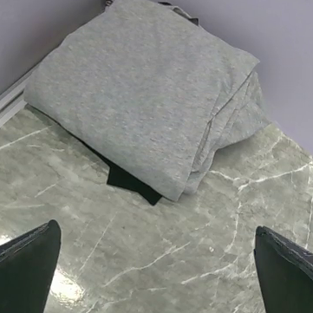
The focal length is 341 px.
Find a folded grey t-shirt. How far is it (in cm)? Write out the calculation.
Location: (146, 86)
Opposite edges: (69, 34), (233, 143)
Apparent size = sqrt((233 - 69)^2 + (143 - 34)^2) = 197 px
True size ≈ 26.7 cm
Depth = focal length * true size / apparent size = 341 * 26.7 / 197 = 46.2 cm
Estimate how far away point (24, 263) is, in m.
0.114
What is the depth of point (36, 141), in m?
0.444
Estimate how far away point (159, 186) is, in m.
0.445
